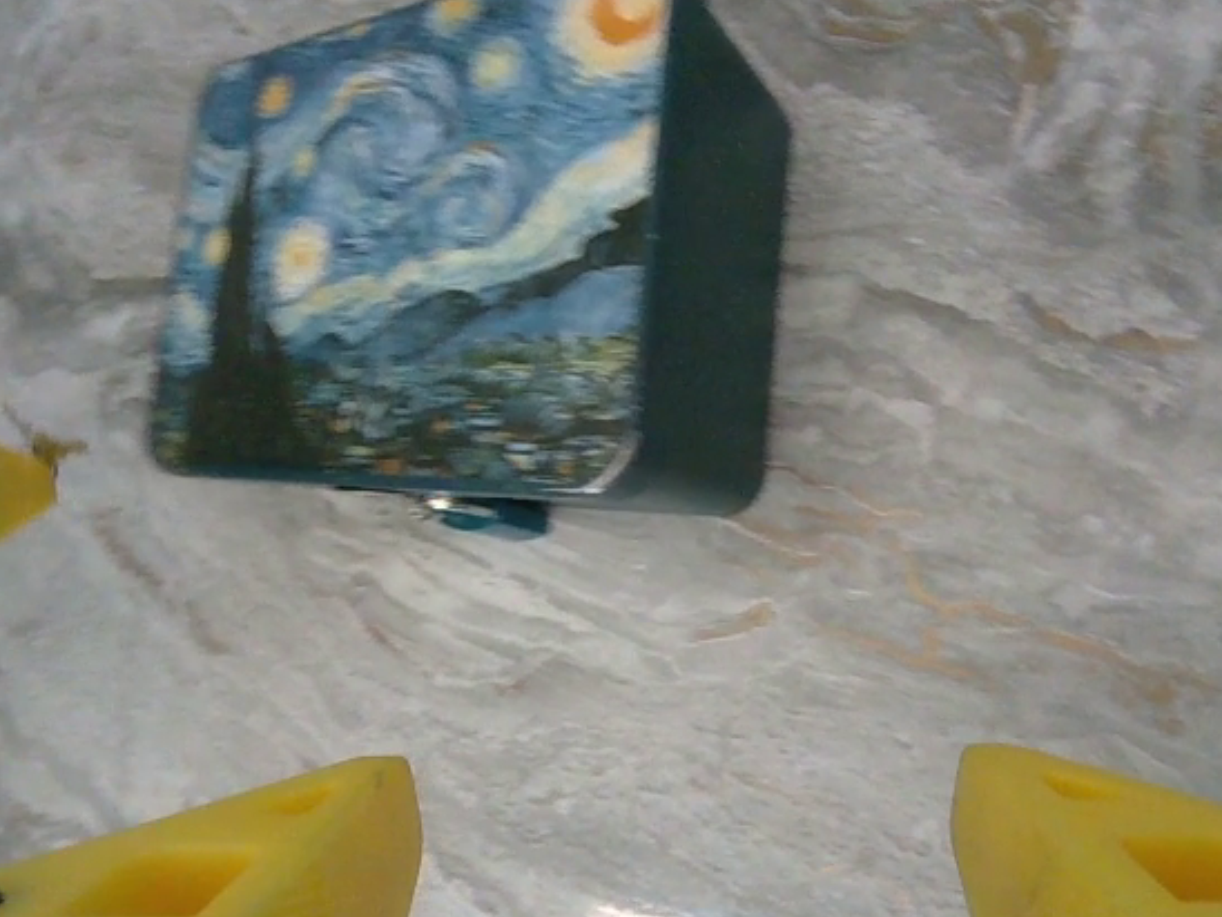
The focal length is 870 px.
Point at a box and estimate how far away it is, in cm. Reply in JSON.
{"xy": [420, 262], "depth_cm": 21.4}
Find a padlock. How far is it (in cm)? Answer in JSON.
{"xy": [485, 518], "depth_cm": 25.6}
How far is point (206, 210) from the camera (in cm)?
26.1
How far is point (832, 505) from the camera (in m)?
0.23
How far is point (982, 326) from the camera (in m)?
0.22
